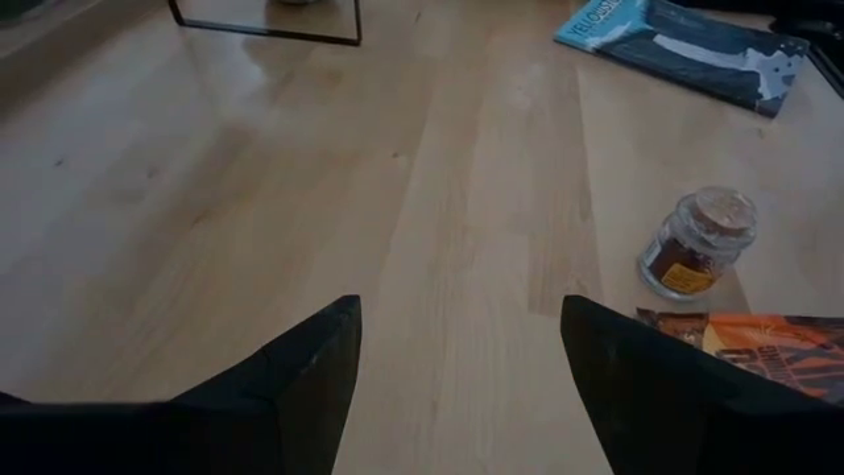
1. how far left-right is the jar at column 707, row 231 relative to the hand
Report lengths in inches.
Close to 5.1 in to the right.
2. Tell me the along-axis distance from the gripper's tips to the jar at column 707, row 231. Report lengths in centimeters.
10.4 cm ahead.
